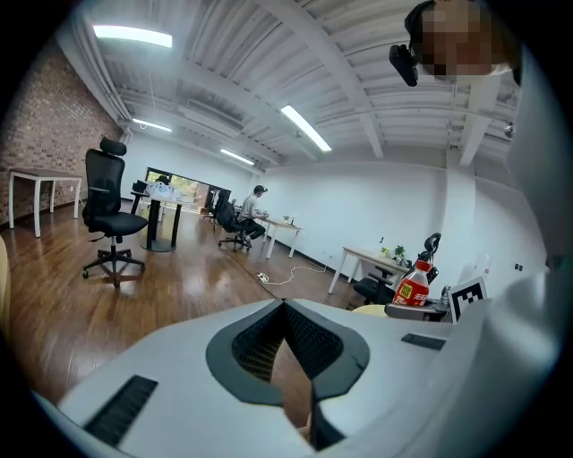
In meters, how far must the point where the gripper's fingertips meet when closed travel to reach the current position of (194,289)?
1.473

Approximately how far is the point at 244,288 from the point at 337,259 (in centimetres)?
205.3

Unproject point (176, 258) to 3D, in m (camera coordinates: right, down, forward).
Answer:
(-1.458, 0.411, 1.492)

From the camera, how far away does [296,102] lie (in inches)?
73.01

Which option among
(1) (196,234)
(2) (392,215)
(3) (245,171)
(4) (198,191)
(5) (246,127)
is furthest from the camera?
(3) (245,171)

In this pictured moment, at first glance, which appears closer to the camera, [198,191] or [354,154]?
[354,154]

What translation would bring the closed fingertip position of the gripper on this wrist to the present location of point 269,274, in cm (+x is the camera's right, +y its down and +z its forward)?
(-25.5, 66.5, 188.0)

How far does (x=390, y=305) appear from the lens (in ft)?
0.659

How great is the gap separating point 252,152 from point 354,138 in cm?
363.4

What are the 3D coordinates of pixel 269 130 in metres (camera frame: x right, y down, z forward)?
(-0.408, -2.471, 2.972)

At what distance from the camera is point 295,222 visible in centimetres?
368.9

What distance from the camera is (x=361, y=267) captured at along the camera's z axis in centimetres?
238.8

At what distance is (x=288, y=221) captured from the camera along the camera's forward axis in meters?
3.206

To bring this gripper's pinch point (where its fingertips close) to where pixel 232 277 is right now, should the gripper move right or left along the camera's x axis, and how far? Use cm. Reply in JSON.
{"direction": "left", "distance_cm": 68.4}

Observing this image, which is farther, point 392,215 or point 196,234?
point 196,234

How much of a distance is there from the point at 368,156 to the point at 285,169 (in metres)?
2.619

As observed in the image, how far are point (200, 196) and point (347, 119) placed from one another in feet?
17.041

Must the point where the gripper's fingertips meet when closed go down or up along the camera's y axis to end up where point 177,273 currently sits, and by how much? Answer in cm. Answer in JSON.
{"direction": "down", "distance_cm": 46.0}

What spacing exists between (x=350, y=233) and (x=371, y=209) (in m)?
0.632

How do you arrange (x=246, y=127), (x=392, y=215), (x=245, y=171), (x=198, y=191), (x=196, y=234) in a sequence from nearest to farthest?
(x=392, y=215) → (x=196, y=234) → (x=246, y=127) → (x=198, y=191) → (x=245, y=171)

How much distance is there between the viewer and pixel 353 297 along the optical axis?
1.862 m

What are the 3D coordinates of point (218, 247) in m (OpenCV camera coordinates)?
(-1.268, 0.373, 2.345)

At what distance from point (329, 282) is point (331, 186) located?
2122 mm

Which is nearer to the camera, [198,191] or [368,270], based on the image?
[368,270]

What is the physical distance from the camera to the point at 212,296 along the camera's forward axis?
44.57 inches

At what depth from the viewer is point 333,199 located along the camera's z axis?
2958mm

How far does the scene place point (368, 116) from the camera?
1.389m
